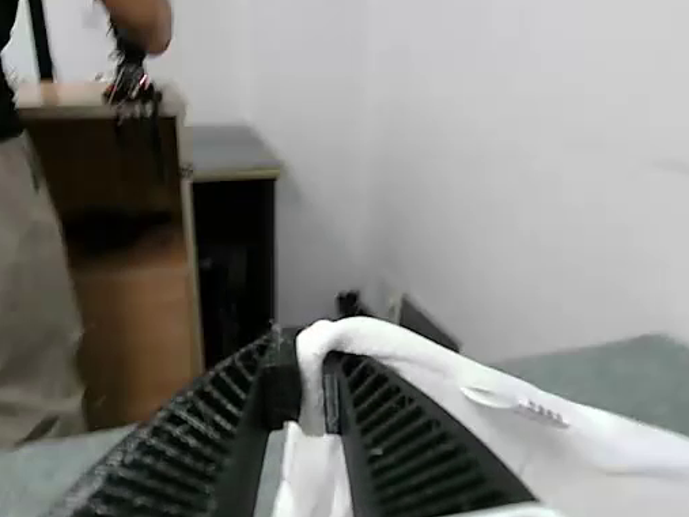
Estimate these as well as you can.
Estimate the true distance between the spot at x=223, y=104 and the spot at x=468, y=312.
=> 78 cm
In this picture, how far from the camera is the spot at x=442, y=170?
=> 132 cm
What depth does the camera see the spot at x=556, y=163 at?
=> 99 cm
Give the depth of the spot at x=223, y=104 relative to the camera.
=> 153 cm
